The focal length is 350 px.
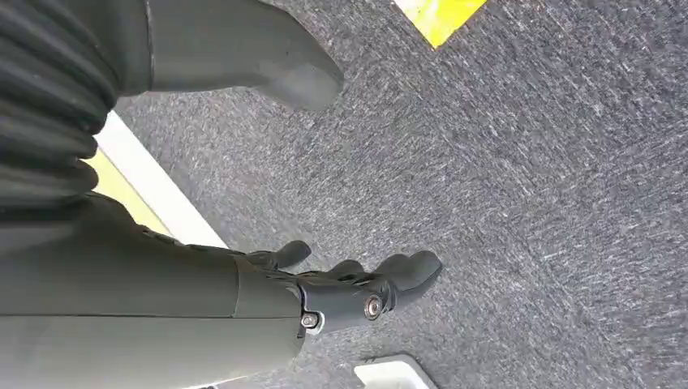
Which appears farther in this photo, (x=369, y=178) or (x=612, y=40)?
(x=369, y=178)

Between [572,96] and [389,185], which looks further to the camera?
[389,185]

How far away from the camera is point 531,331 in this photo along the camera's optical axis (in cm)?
74.1

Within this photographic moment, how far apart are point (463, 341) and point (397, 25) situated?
2.373ft

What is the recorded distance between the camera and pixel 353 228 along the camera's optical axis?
0.866 meters

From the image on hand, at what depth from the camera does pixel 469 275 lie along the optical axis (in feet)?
2.478

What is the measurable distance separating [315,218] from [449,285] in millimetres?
368

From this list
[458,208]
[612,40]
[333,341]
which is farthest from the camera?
[333,341]

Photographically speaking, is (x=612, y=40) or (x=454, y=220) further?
(x=454, y=220)

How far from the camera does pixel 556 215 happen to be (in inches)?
23.70

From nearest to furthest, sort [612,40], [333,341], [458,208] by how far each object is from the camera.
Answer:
1. [612,40]
2. [458,208]
3. [333,341]

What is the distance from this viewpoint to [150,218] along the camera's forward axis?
1200 mm

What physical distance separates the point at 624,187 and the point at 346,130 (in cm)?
49.1

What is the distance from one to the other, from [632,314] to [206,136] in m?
1.049

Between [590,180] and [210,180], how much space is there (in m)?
0.953

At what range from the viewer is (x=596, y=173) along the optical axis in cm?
54.1

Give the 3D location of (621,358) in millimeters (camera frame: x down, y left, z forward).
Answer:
(309, -528, 664)

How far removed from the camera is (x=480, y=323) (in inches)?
31.46

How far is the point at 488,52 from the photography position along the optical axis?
542 mm

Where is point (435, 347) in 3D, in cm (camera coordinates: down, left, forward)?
(39.1, -23.6, 90.9)

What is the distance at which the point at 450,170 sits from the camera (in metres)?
0.667

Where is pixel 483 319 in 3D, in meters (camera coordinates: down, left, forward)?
(0.278, -0.314, 0.791)

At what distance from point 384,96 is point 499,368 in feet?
2.267
